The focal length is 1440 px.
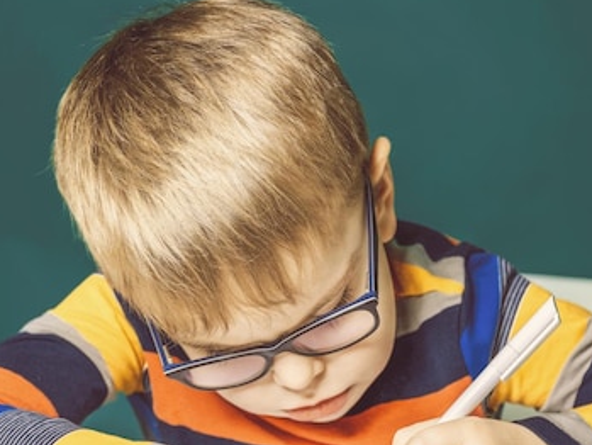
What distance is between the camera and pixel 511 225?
91.1 inches

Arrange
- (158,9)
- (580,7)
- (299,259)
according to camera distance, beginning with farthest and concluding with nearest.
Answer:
(580,7) → (158,9) → (299,259)

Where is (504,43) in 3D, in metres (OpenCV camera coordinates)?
(0.33, -0.29, 2.29)

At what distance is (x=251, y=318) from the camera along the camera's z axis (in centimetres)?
102

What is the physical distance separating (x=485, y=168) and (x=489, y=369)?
53.5 inches

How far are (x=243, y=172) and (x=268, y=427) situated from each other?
33 cm

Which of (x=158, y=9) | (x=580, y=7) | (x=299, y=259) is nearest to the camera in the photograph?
(x=299, y=259)

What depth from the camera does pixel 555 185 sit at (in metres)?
2.31

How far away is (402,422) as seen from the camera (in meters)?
1.25

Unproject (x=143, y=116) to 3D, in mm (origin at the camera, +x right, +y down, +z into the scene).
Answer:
(-111, -77, 1060)

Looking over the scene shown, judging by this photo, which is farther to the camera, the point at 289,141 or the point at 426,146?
the point at 426,146

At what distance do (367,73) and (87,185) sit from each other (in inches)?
50.0

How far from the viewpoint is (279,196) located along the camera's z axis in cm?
101

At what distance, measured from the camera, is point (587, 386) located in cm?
122

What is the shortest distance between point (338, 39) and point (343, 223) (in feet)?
4.16

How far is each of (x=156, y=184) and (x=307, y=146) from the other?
4.5 inches

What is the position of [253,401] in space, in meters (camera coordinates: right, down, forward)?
(-0.03, 0.14, 1.11)

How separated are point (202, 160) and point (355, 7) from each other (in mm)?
1332

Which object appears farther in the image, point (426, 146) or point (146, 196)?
point (426, 146)

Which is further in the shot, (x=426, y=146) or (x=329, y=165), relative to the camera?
(x=426, y=146)

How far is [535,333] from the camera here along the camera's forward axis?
3.14 ft

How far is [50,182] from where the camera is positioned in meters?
2.39

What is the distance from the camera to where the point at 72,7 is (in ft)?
7.66
